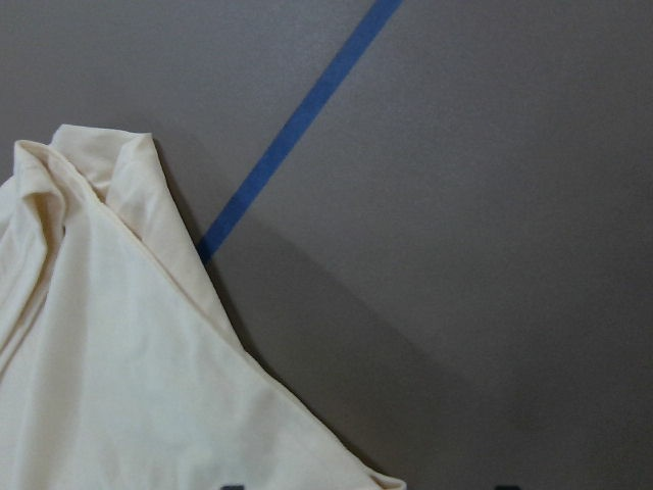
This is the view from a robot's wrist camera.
Compare the point at 275,138 with the point at 479,243: which one is closer to the camera? Reply in plain English. Answer: The point at 479,243.
please estimate depth for the point at 624,188
A rough figure will do. Reply in plain English. Answer: 158 millimetres from the camera.
From this vantage point, how far off is the point at 242,279? A rough figure will do. Reply in plain English. Answer: I'd estimate 207 millimetres.
